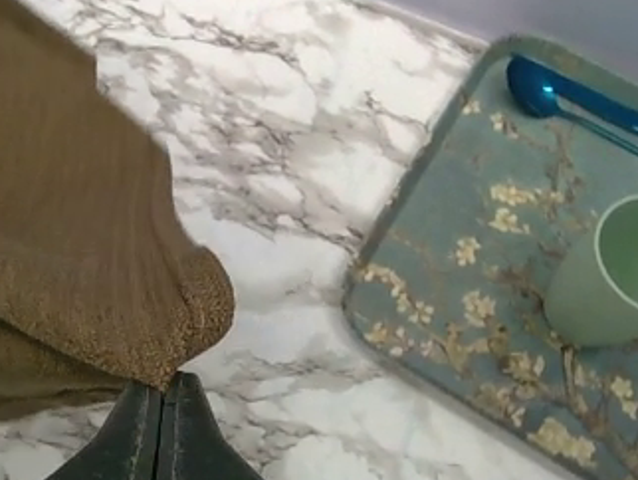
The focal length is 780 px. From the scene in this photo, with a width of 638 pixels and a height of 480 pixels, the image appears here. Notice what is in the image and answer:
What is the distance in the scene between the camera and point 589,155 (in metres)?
0.642

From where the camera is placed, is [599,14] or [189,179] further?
[599,14]

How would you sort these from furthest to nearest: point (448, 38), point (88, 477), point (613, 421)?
point (448, 38) → point (613, 421) → point (88, 477)

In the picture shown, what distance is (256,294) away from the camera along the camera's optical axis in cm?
55.6

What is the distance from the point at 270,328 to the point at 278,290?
1.14 inches

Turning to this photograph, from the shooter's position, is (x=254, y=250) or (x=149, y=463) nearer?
(x=149, y=463)

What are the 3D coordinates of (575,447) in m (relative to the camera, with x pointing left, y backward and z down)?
(-0.171, -0.546, 0.140)

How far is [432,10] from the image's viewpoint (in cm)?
68.0

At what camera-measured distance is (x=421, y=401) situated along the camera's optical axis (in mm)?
546

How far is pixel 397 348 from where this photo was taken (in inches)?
21.80

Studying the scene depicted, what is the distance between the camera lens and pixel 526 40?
66.6cm

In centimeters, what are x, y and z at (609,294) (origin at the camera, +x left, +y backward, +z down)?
(-16.8, -48.3, 3.3)

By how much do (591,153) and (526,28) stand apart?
4.53 inches

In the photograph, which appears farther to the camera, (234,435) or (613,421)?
(613,421)

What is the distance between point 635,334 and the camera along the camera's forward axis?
0.517m

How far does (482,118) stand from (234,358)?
0.903 feet

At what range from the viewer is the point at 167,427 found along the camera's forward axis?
0.355 ft

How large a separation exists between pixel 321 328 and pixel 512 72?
25.9 cm

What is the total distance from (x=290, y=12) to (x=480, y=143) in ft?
0.622

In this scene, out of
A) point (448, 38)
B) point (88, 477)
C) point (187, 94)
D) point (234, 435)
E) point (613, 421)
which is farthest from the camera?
point (448, 38)

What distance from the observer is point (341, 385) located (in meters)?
0.541

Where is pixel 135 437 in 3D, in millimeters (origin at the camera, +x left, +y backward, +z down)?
(25, -103, 27)

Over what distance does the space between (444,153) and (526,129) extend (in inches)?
2.76
